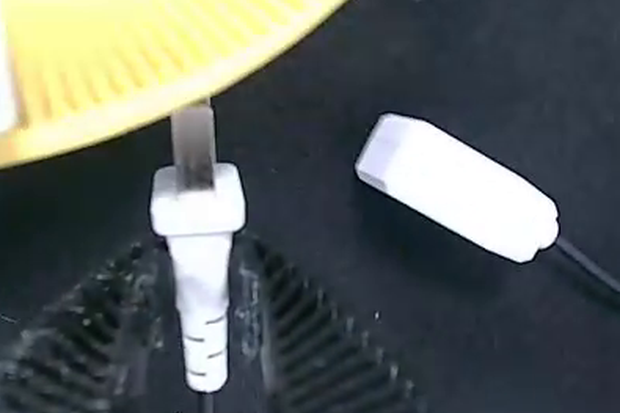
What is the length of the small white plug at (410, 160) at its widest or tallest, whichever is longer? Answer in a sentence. The overall length of the small white plug at (410, 160) works out to 0.055 meters.
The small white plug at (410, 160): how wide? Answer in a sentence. Edge to edge, the small white plug at (410, 160) spans 0.020 meters.
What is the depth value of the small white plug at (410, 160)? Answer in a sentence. Along the camera's viewing axis, the small white plug at (410, 160) is 0.181 meters out.
